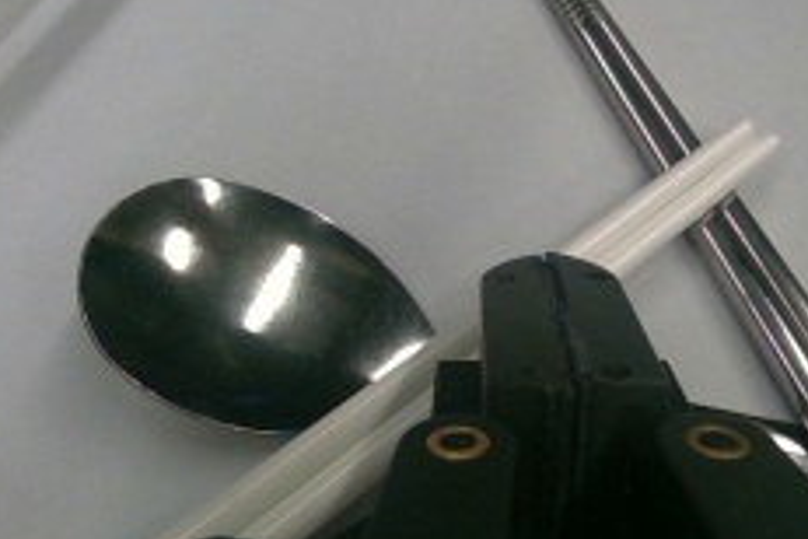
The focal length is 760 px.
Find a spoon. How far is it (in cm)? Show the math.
Position in the image: (246, 313)
Edges: (152, 391), (325, 218)
Size in the image = √((325 - 152)² + (391 - 218)²) = 245 px
Physical size ≈ 3.5 cm
Distance = focal length · physical size / size in the image = 760 · 3.5 / 245 = 10.9 cm
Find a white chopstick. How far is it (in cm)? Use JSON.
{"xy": [327, 467], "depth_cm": 9.3}
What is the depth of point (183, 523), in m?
0.103
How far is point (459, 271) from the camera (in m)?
0.125
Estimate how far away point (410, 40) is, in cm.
14.7
